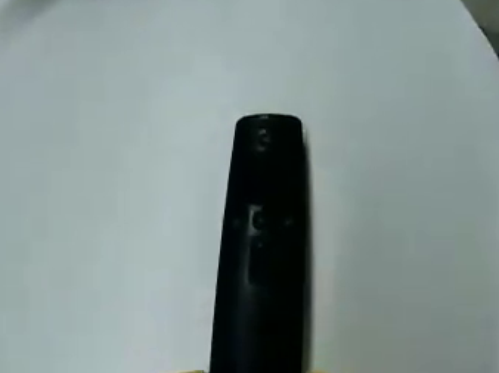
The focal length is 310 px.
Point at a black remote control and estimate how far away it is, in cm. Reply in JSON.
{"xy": [257, 356], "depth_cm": 11.0}
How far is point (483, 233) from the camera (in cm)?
16.2
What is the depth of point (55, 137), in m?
0.19
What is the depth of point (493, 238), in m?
0.16
